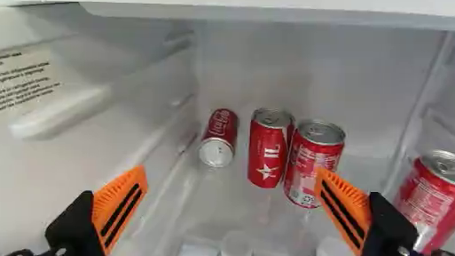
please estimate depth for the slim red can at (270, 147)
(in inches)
10.3 in.
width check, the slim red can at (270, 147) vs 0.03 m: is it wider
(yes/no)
Yes.
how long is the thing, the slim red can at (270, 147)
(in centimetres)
10.8 cm.
